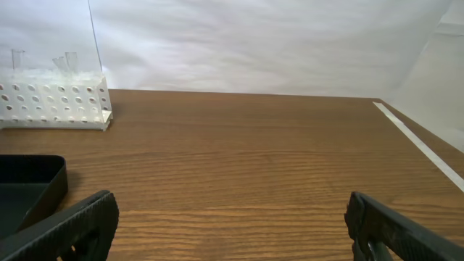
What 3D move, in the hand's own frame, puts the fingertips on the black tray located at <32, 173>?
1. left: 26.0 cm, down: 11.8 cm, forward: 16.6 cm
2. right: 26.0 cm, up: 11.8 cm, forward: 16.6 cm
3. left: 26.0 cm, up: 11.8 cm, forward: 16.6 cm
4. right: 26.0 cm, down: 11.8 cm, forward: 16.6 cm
1
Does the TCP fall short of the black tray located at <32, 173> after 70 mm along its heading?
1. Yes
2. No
1
